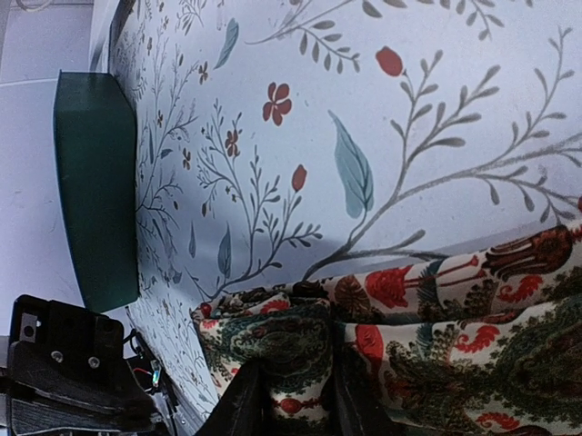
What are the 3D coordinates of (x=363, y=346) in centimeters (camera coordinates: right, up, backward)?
(2.0, -3.7, -8.0)

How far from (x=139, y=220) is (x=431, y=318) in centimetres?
32.0

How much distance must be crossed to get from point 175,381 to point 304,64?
1.359 feet

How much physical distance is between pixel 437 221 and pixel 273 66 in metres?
0.079

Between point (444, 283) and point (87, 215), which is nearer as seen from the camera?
point (444, 283)

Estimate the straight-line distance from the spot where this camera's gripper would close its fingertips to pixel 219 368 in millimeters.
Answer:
28

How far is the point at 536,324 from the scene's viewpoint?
4.4cm

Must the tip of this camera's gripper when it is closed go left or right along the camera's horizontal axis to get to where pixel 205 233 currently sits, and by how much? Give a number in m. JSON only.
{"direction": "left", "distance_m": 0.052}

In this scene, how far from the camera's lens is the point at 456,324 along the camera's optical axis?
0.057m

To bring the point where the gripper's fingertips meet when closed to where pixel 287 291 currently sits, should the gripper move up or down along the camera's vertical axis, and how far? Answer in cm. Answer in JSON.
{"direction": "up", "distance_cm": 2.5}

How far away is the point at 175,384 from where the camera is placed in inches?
14.00

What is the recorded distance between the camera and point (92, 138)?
24.2cm

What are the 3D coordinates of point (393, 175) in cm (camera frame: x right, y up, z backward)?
(2.6, 1.0, -7.7)

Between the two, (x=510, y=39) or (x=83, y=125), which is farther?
(x=83, y=125)

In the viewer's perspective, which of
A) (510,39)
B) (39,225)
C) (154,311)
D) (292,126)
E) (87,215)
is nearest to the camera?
(510,39)

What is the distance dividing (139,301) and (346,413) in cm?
44.2

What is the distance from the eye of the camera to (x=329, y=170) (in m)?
0.093

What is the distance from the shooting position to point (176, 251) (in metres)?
0.222

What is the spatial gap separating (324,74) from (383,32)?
0.024 meters

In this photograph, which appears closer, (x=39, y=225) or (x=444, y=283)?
(x=444, y=283)

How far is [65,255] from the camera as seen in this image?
0.527m

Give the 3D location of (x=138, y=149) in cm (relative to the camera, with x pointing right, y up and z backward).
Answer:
(-15.3, 6.6, -27.8)

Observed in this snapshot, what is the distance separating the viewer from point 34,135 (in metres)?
0.466

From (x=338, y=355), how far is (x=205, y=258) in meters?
0.115

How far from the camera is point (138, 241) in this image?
33.7cm

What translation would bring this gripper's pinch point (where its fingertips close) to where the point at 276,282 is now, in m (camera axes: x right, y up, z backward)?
(-0.008, 0.025, -0.032)

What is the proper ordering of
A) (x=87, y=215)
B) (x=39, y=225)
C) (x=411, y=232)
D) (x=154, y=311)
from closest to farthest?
(x=411, y=232)
(x=87, y=215)
(x=154, y=311)
(x=39, y=225)
